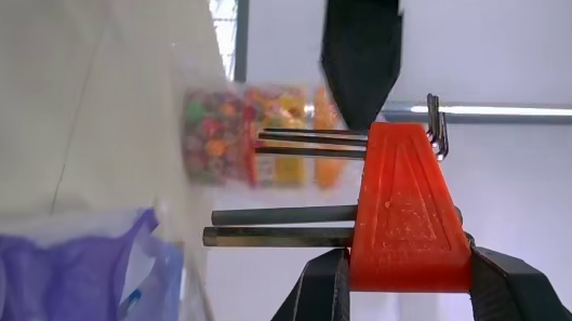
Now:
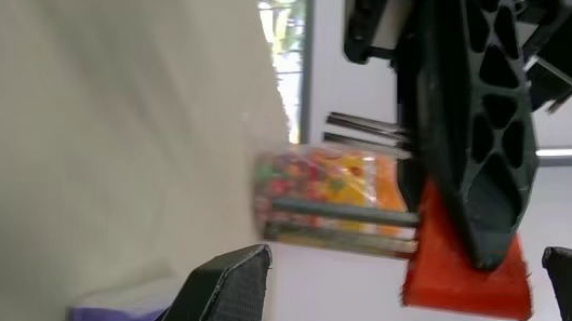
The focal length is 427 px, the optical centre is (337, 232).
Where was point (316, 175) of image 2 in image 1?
[253, 115]
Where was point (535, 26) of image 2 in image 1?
out of view
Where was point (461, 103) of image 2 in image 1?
moved
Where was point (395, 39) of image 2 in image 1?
out of view
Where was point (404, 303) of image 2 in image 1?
moved
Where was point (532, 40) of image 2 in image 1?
out of view
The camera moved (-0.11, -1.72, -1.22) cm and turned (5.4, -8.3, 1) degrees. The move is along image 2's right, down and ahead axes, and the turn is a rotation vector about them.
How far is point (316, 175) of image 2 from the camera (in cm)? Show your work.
In image 1: (253, 115)
Lens distortion: small
Corrected for the turn = (253, 115) rotated by (-5.4, 8.3, -1) degrees = (315, 160)
Shift in y = 160 - 175 = -15 px
Pixels from centre = 160 - 232 = -72 px
Depth = (focal length * move down - pixels from centre * move ahead) / shift = (427 * (-1.72) - (-72) * (-1.22)) / (-15) = (-734.44 - 87.84) / (-15) = -822.28 / (-15) = 54.8 cm
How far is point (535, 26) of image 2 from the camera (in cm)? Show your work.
In image 1: out of view, so can't triangulate
Estimated depth ~ 12.0 cm
